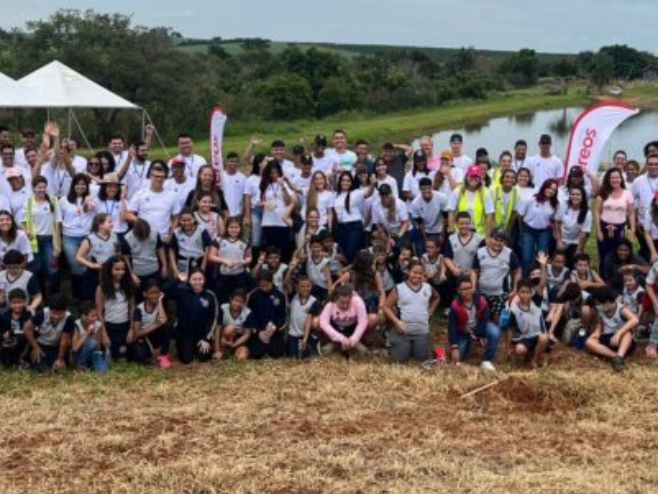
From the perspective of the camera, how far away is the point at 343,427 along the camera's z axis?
6.55 metres

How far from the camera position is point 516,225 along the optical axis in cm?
968

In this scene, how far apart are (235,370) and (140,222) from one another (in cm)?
185

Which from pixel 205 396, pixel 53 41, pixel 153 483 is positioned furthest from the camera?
pixel 53 41

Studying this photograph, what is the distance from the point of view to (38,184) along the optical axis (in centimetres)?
878

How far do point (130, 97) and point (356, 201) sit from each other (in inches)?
918

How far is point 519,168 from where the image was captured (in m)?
9.87

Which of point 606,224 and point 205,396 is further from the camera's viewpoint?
point 606,224

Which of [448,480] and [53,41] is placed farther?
[53,41]

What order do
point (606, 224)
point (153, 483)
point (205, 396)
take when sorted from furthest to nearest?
1. point (606, 224)
2. point (205, 396)
3. point (153, 483)

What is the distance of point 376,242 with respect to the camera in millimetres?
8525

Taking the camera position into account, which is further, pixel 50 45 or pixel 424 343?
pixel 50 45

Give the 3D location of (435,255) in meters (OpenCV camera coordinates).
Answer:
(1.13, 0.08, 9.06)

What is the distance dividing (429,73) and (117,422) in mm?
70222

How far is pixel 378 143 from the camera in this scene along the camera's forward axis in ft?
105

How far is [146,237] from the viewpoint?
8745mm

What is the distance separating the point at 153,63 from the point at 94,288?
76.9ft

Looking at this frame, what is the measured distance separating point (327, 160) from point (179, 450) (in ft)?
16.4

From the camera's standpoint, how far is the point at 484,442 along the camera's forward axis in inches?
247

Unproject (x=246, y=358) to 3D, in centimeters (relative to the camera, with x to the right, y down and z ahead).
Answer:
(-78, 106, 834)

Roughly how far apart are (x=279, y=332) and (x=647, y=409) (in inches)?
135

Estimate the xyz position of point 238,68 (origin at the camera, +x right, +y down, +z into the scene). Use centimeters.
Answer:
(-619, -1228, 5835)

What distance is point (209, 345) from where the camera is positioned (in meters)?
8.33
